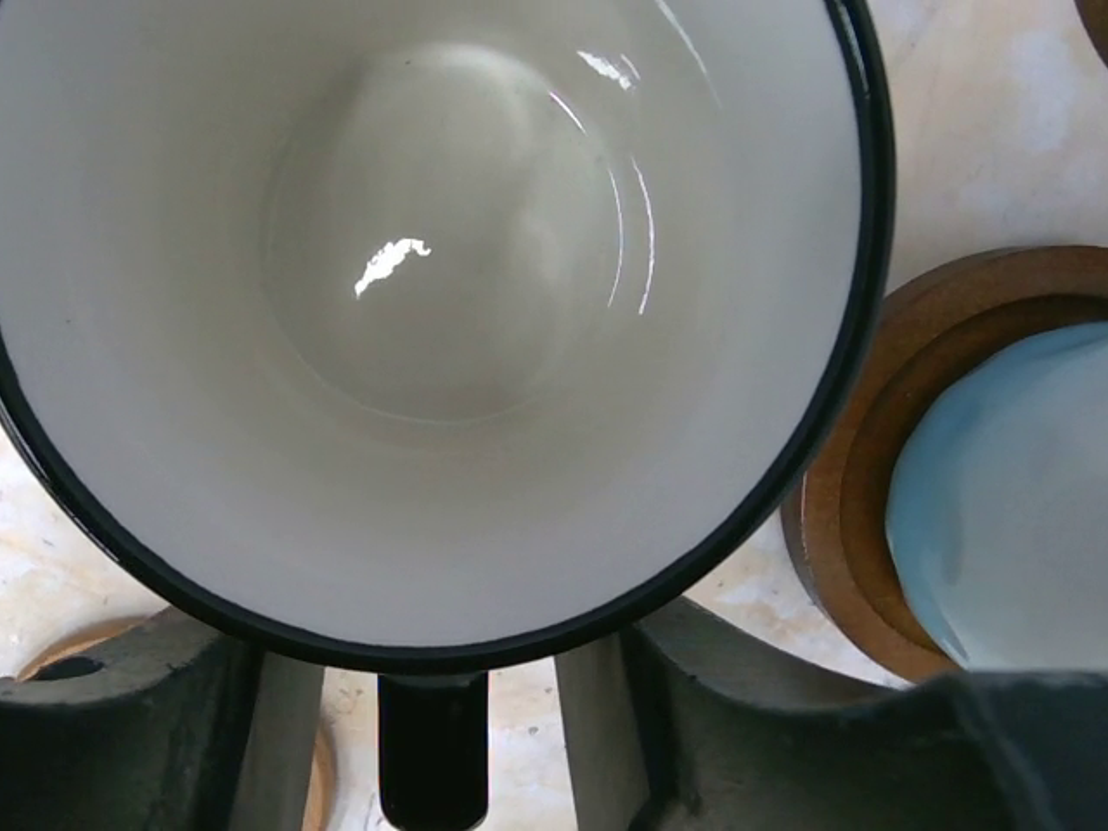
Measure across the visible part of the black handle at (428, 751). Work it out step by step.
True size ≈ 1.5 cm
Endpoints: (378, 751), (487, 751)
Size in the image = 487 − 378 = 109 px
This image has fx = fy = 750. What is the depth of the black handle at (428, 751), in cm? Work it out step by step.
Depth = focal length × true size ÷ size in the image = 750 × 1.5 ÷ 109 = 10.3 cm
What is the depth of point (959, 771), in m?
0.034
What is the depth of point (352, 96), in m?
0.141
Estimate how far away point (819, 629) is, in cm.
19.1
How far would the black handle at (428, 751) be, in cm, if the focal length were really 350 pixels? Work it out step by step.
Depth = focal length × true size ÷ size in the image = 350 × 1.5 ÷ 109 = 4.8 cm
